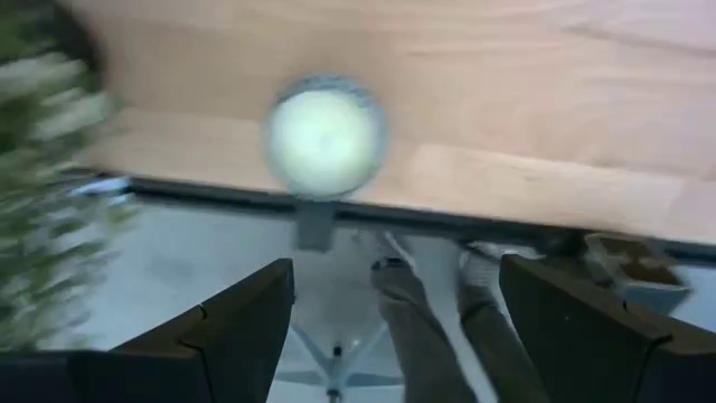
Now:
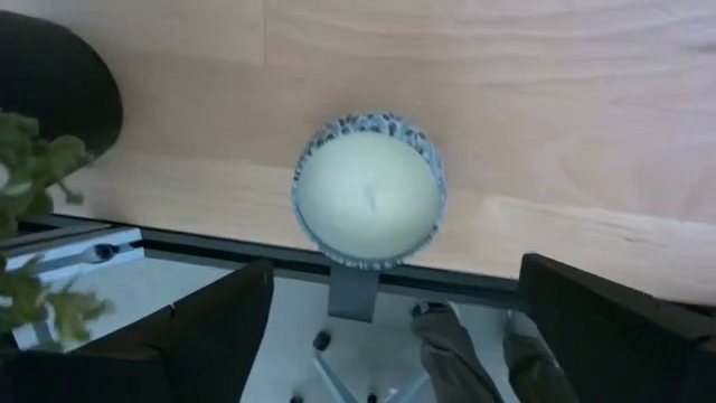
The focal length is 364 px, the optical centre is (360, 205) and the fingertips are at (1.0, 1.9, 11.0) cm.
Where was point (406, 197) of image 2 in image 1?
[354, 143]
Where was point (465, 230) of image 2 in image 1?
[403, 173]
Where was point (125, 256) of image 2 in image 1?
[115, 201]
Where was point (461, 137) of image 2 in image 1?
[397, 96]
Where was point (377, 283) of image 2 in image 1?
[333, 218]
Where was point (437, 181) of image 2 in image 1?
[379, 132]
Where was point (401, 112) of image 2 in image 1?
[349, 74]
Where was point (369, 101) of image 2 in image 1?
[323, 66]
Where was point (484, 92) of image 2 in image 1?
[416, 60]
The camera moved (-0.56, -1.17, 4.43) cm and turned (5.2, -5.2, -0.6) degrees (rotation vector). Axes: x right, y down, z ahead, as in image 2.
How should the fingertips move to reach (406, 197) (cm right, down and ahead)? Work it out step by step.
Match in image 1: (354, 143)
Lens distortion: small
Without the rotation = (354, 143) rotated by (-5.2, 5.2, 0.6) degrees = (387, 177)
Shift in y = 177 - 197 = -20 px
Pixels from centre = 177 - 205 = -28 px
Depth = (focal length · move down - pixels from centre · move ahead) / shift = (364 · (-1.17) - (-28) · 4.43) / (-20) = (-425.88 - (-124.04)) / (-20) = -301.84 / (-20) = 15.1 cm
Right of the camera = (x - centre x) · depth / focal length = (406 - 360) · 15.1 / 364 = 1.9 cm
Down from the camera = (y - centre y) · depth / focal length = (197 - 205) · 15.1 / 364 = -0.3 cm
Offset = (right, down, depth) - fingertips = (1.9, -0.3, 15.1) - (1.0, 1.9, 11.0) = (0.9, -2.2, 4.1) cm
Between the fingers? no
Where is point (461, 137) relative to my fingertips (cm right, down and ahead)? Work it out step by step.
Match in image 1: (397, 96)
Lens distortion: small
Without the rotation = (397, 96) rotated by (-5.2, 5.2, 0.6) degrees = (431, 131)
Shift in x = 431 - 461 = -30 px
Pixels from centre = 431 - 360 = 71 px
Depth = (focal length · move right - pixels from centre · move ahead) / shift = (364 · (-0.56) - 71 · 4.43) / (-30) = (-203.84 - 314.53) / (-30) = -518.37 / (-30) = 17.3 cm
Right of the camera = (x - centre x) · depth / focal length = (461 - 360) · 17.3 / 364 = 4.8 cm
Down from the camera = (y - centre y) · depth / focal length = (137 - 205) · 17.3 / 364 = -3.2 cm
Offset = (right, down, depth) - fingertips = (4.8, -3.2, 17.3) - (1.0, 1.9, 11.0) = (3.8, -5.1, 6.3) cm
Between the fingers? no
